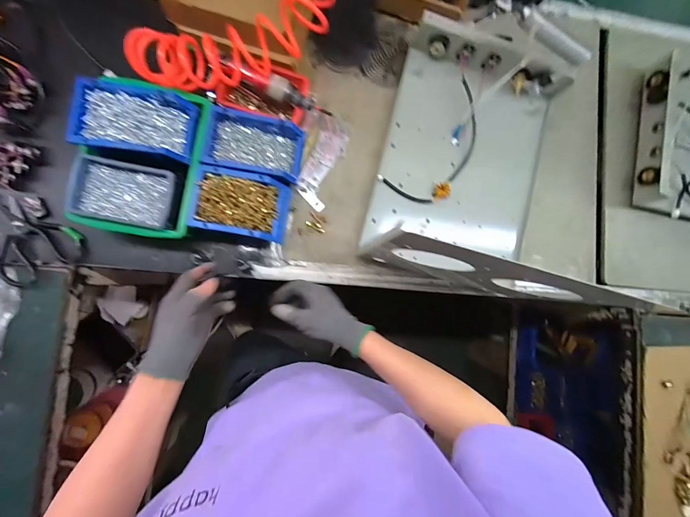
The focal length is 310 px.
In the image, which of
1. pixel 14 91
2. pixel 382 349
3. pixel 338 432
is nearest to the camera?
pixel 338 432

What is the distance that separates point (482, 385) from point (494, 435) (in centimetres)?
103.0

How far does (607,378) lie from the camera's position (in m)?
0.951

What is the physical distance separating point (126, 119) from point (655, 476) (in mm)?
1177

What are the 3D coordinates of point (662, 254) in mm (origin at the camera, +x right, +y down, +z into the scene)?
(694, -9, 677)

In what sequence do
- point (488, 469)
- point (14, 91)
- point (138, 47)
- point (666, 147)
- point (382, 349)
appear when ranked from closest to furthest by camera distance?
point (488, 469), point (382, 349), point (138, 47), point (14, 91), point (666, 147)

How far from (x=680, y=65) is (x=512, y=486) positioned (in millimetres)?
886

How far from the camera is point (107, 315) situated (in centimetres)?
81.0

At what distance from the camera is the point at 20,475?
51.5 centimetres

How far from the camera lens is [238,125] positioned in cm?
54.9

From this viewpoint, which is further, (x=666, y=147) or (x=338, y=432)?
(x=666, y=147)

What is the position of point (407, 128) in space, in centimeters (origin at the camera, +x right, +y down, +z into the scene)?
(12.7, -26.4, 62.5)

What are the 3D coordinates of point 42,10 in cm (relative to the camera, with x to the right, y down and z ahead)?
(-53.1, -43.5, 54.2)

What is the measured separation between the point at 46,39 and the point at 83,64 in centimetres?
8.8

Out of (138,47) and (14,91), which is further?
(14,91)

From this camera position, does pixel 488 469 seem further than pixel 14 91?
No

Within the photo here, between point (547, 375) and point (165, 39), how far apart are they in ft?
4.404

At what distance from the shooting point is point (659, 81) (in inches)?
25.66

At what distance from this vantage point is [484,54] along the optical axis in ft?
1.979

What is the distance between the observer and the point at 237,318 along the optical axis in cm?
117.8

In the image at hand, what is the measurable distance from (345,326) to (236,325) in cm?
85.1

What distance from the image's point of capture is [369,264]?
0.618 metres

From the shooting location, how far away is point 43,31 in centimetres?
54.8
